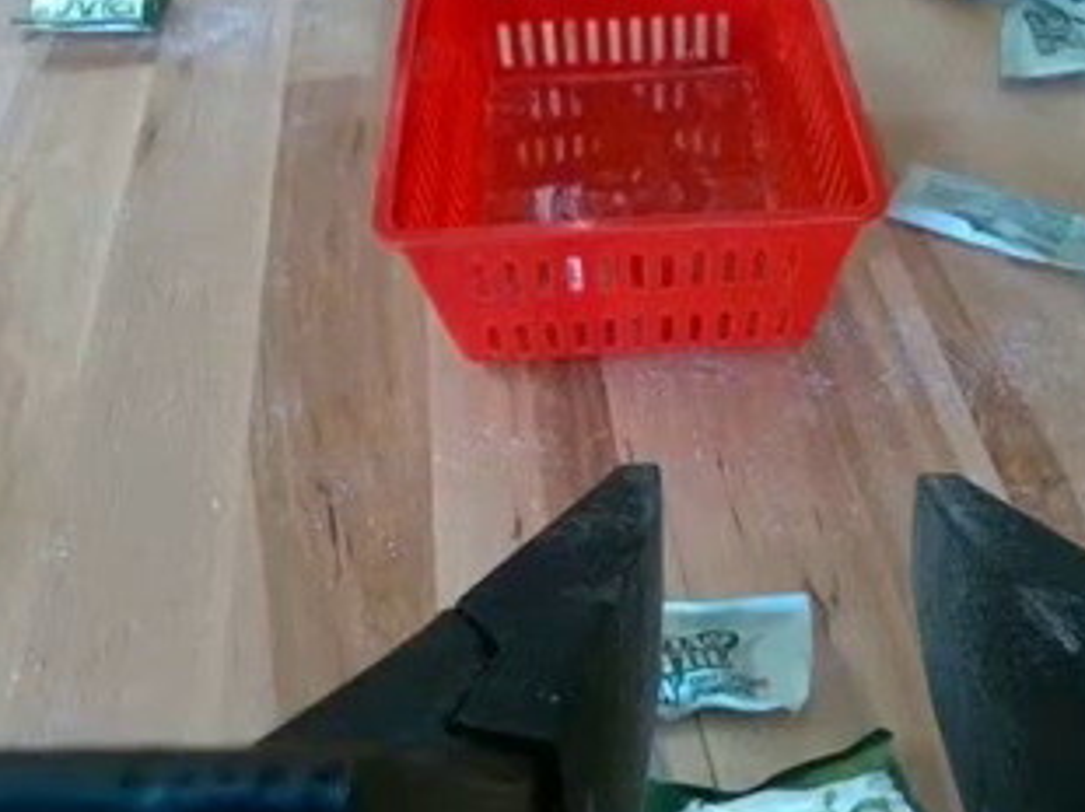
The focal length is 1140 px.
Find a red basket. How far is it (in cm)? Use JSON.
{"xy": [614, 134], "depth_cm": 35.5}
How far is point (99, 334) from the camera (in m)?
0.300
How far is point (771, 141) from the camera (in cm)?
34.5
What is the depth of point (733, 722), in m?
0.228
